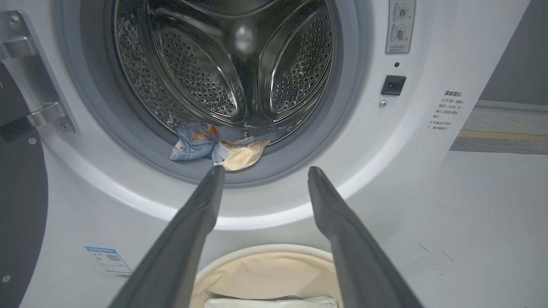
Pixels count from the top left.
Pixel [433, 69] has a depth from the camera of 20.8 centimetres.
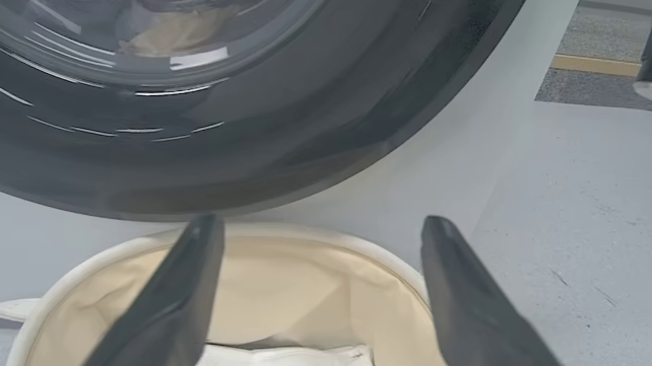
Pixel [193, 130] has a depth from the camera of 36.2 centimetres.
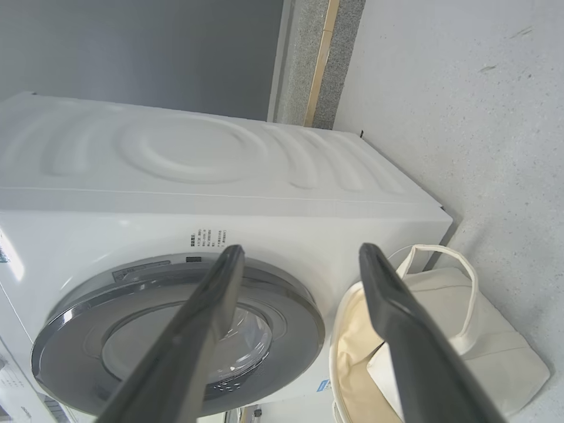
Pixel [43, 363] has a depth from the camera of 44.0 centimetres.
